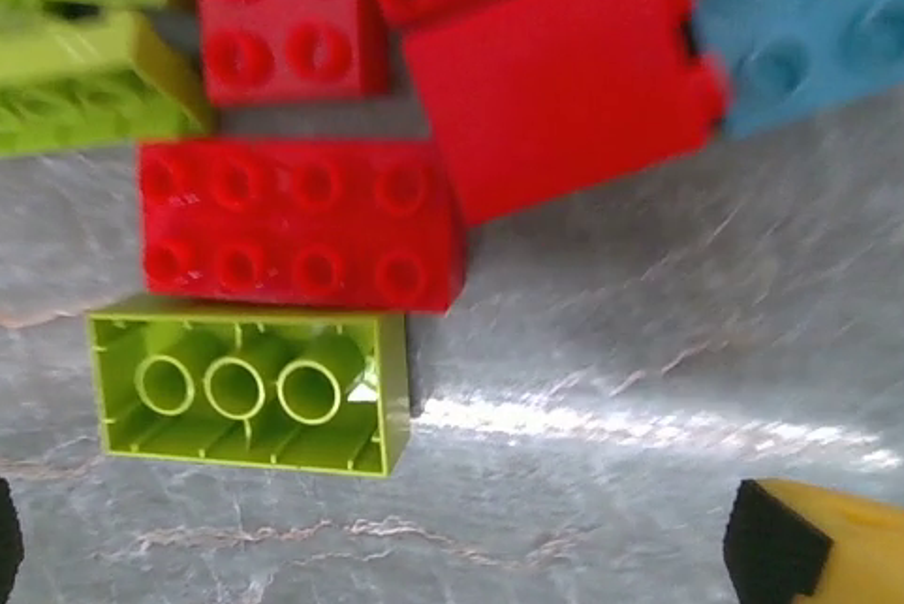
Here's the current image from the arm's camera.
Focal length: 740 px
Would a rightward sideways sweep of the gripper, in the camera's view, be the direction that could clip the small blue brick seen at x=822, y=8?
yes
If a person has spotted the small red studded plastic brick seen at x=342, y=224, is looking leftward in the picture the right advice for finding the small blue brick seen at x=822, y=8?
no
